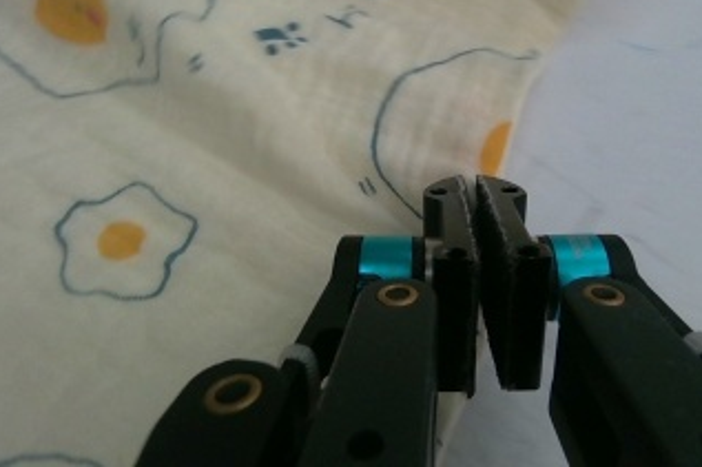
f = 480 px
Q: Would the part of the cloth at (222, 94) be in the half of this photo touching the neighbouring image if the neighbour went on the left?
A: Yes.
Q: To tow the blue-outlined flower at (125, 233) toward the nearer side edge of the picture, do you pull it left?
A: Yes.
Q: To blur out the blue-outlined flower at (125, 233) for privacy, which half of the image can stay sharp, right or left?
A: Right.
